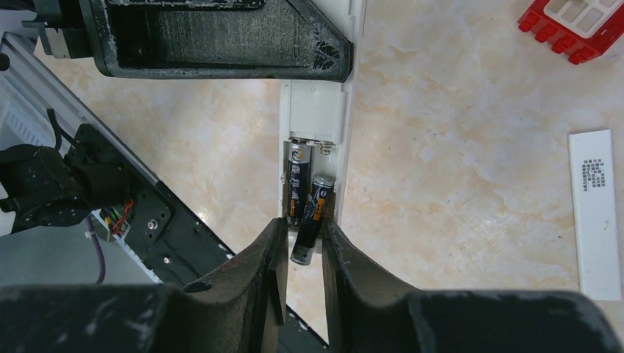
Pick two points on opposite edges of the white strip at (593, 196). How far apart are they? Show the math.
True size ≈ 15.0 cm
Edges: (589, 132), (600, 299)
Size in the image = √((600 - 589)² + (299 - 132)²) = 167 px
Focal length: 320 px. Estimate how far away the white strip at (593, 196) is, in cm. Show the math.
Distance = focal length · true size / size in the image = 320 · 15.0 / 167 = 28.7 cm
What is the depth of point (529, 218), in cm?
29.4
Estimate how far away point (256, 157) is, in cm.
38.1
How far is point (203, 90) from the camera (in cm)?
39.3
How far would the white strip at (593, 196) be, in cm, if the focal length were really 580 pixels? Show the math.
Distance = focal length · true size / size in the image = 580 · 15.0 / 167 = 52.1 cm
